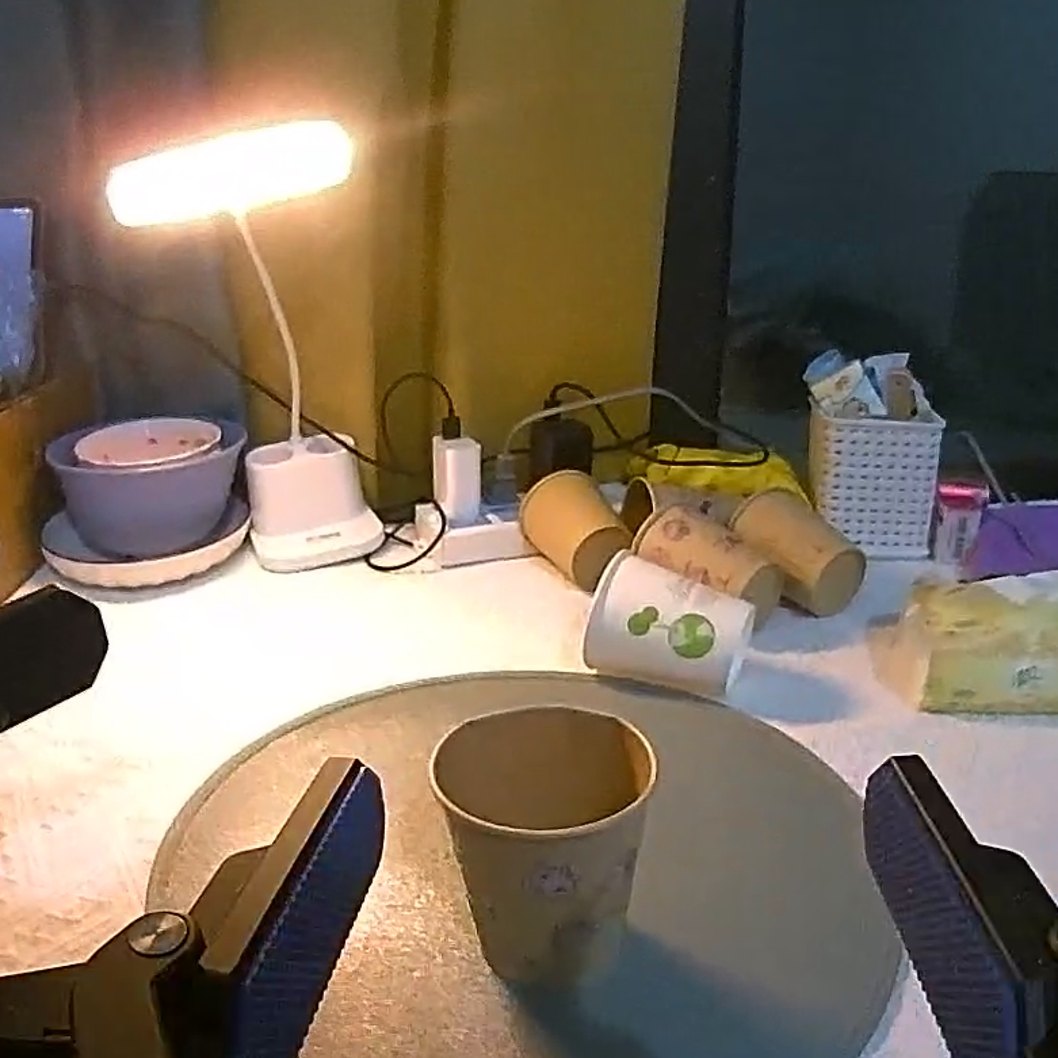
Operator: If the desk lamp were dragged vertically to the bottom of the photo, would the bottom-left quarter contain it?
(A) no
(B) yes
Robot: (B) yes
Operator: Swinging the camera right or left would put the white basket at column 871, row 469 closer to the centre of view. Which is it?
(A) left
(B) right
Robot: (B) right
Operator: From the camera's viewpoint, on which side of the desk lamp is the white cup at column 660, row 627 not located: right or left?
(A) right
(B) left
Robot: (B) left
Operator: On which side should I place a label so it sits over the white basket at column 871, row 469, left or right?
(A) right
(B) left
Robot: (A) right
